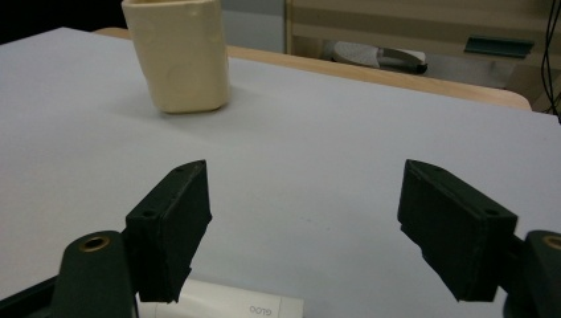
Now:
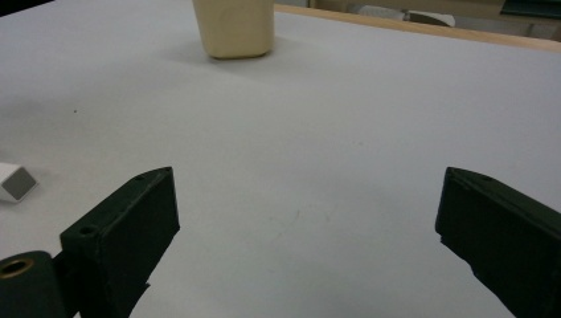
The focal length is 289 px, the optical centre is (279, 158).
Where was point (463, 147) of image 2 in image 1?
hidden
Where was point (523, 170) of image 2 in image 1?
hidden
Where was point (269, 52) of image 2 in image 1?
[225, 105]
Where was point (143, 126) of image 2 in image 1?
[71, 199]
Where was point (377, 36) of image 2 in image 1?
[338, 87]
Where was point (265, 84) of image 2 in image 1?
[215, 144]
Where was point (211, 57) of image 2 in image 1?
[162, 112]
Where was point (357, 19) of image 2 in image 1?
[322, 65]
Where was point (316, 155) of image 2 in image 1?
[260, 237]
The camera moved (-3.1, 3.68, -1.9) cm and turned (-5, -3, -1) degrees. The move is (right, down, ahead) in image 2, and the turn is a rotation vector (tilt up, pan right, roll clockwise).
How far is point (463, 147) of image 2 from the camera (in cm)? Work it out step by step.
Match in image 1: hidden, so can't triangulate
Depth by eye ~ 21.2 cm
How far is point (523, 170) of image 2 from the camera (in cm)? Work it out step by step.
Match in image 1: hidden, so can't triangulate
Depth by eye ~ 19.4 cm
